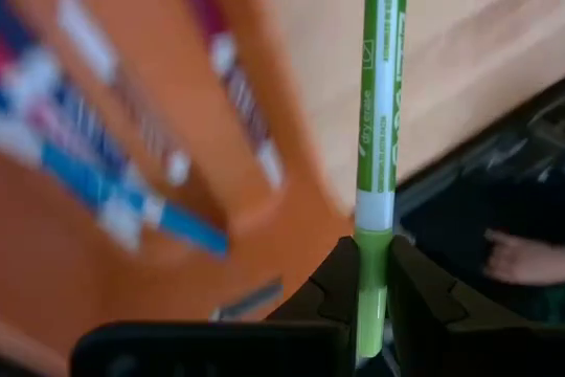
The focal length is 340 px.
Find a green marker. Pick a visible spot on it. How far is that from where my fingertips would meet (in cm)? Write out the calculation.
Where the fingertips would meet: pixel (360, 251), depth ≈ 11.0 cm
Green marker: pixel (378, 126), depth ≈ 8.6 cm
Forward = object depth - fingertip depth = 8.6 - 11.0 = -2.4 cm
Right of the fingertips ≈ 0.3 cm
Down from the fingertips ≈ -3.6 cm
Straight-line distance = sqrt(forward^2 + right^2 + down^2) = sqrt((-2.4)^2 + 0.3^2 + (-3.6)^2) = 4.3 cm
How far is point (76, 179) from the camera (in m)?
0.18
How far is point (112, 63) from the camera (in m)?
0.16
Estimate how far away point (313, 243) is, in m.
0.20
